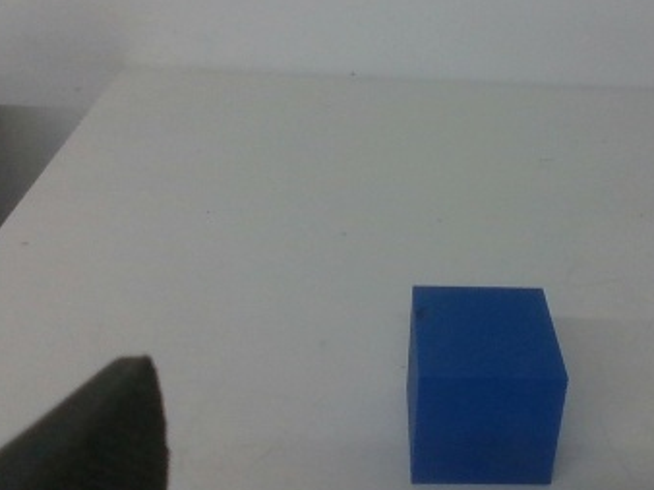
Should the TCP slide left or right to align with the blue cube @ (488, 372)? Right.
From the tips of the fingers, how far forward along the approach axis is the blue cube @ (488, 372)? 14.4 cm.
